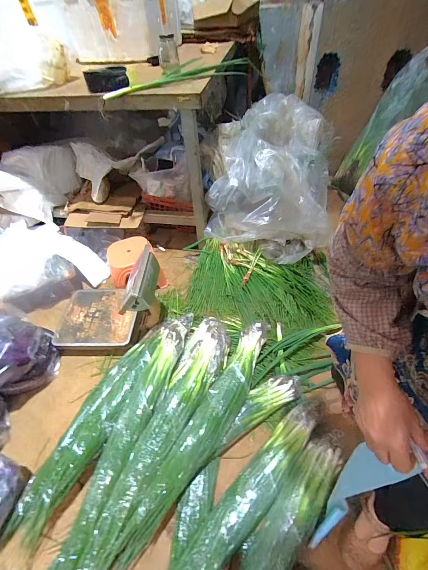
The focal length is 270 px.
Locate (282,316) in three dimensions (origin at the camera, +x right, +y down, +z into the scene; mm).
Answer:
(292, 133, 1152)

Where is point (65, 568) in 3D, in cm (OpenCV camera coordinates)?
(-38.7, 73.6, 70.3)

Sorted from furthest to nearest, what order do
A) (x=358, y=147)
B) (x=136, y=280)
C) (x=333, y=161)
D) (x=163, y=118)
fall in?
(x=333, y=161)
(x=358, y=147)
(x=163, y=118)
(x=136, y=280)

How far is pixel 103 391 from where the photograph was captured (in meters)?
0.956

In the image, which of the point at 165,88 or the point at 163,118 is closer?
the point at 165,88

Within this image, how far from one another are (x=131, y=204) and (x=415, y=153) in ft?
4.621

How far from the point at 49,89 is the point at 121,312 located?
905mm

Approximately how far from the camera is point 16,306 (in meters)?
1.267

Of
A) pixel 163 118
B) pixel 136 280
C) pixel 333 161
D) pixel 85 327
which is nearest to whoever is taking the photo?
pixel 136 280

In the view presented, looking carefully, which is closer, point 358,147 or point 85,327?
point 85,327

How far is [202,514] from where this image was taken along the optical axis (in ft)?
2.505

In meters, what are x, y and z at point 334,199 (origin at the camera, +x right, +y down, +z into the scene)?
(0.757, -0.535, 1.702)

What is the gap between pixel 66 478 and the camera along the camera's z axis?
794 millimetres

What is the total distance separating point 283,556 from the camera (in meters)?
0.678

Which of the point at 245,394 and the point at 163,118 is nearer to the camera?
the point at 245,394

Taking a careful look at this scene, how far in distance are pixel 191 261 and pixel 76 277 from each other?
586 millimetres

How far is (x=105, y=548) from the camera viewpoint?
2.253ft

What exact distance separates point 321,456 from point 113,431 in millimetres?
640

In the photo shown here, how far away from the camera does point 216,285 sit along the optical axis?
120.3 cm

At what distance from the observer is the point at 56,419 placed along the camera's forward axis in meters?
1.036

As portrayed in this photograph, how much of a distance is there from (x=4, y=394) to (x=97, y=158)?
1097 mm

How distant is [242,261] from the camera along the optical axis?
48.67 inches

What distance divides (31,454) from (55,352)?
0.364 meters
